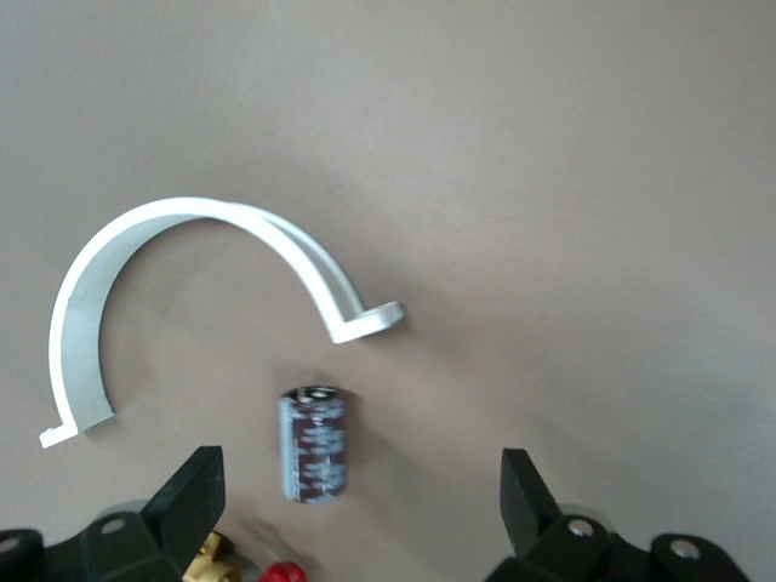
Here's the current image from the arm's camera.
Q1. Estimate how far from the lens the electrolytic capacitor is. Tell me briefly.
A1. Looking through the camera, the electrolytic capacitor is about 21.0 centimetres away.

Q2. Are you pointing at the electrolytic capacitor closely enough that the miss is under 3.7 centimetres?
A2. yes

